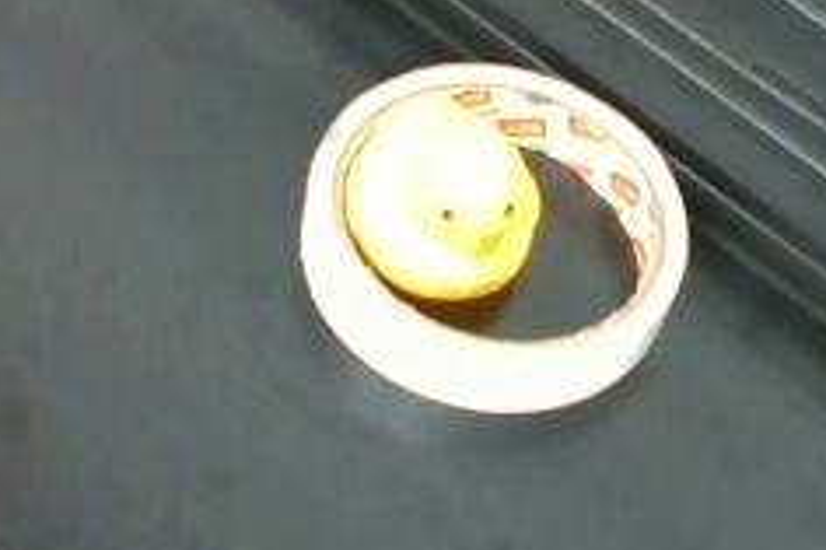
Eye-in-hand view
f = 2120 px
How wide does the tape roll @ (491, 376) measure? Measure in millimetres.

approximately 91 mm

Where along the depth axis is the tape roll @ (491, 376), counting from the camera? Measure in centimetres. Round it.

approximately 49 cm

